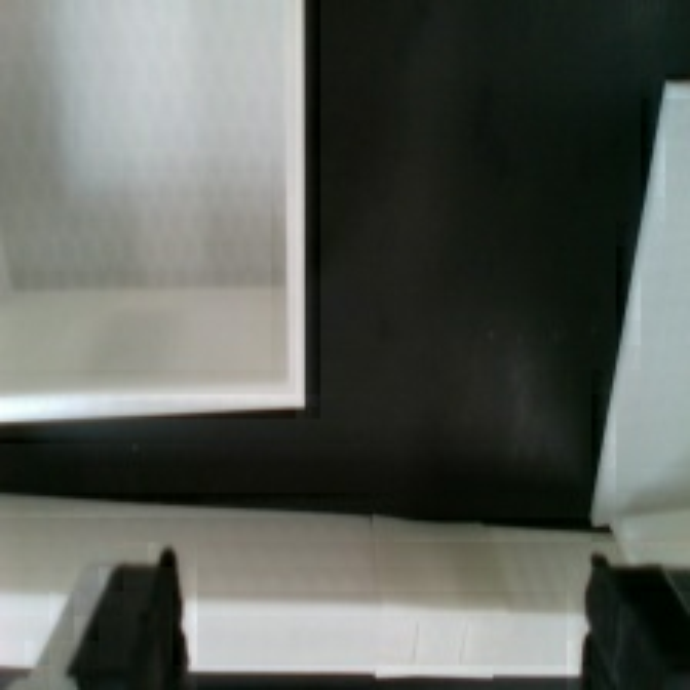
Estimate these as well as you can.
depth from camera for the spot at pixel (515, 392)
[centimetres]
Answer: 20.5 centimetres
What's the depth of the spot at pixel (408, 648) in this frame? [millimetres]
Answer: 195 millimetres
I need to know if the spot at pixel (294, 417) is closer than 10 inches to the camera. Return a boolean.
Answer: true
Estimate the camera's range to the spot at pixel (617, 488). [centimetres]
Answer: 22.3 centimetres
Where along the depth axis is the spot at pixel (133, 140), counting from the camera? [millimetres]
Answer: 159 millimetres
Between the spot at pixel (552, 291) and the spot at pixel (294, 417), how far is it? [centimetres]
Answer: 10.7 centimetres
